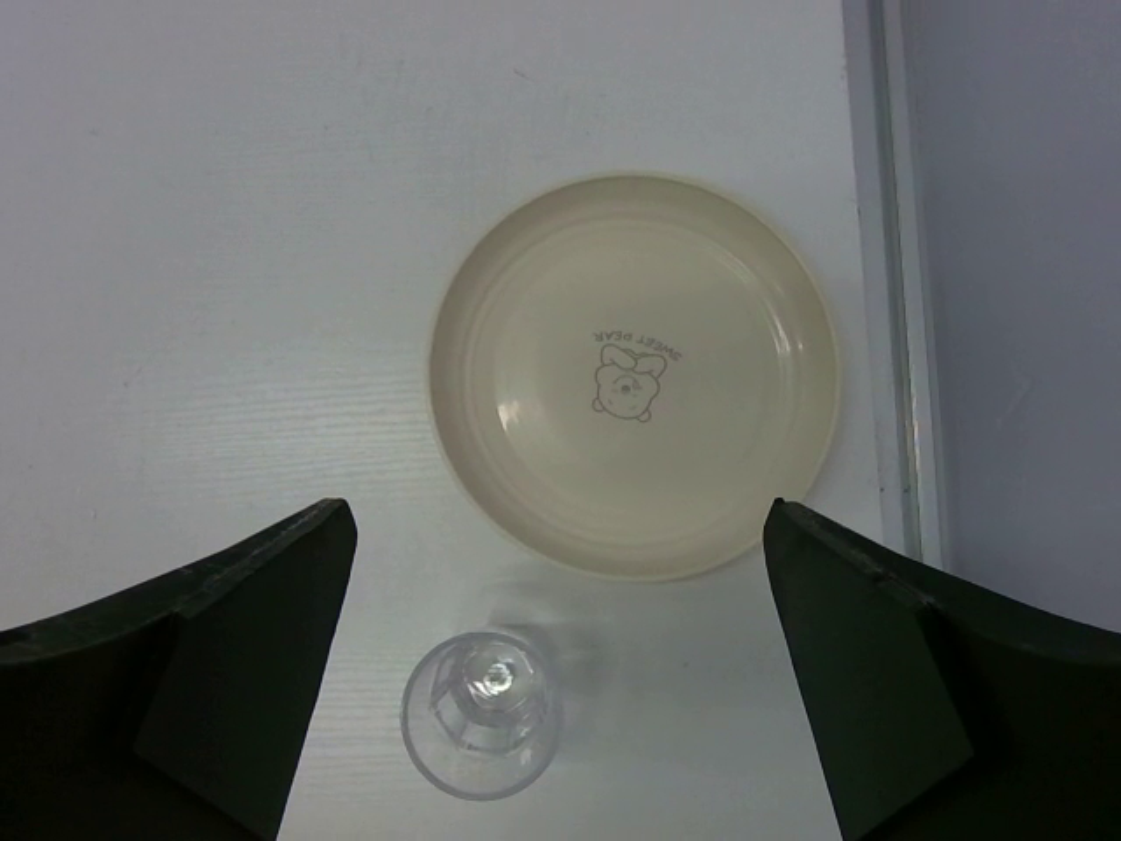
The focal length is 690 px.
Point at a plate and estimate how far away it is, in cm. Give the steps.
Position in the image: (633, 367)
Edge pixels: (491, 519), (776, 234)
Span in the image = sqrt((776 - 491)^2 + (519 - 234)^2) = 403 px
Physical span: about 19.8 cm
Distance from the camera = focal length * physical span / span in the image = 690 * 19.8 / 403 = 33.9 cm
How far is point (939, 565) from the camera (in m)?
0.35
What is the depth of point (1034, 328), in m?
0.32
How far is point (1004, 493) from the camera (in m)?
0.34
